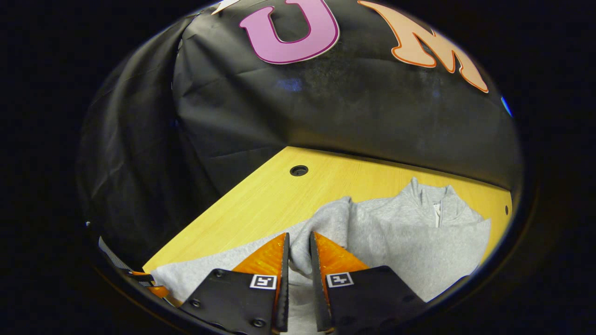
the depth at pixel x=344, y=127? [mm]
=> 397 mm
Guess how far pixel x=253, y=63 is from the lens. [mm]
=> 312 mm
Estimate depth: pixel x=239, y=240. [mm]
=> 270 mm
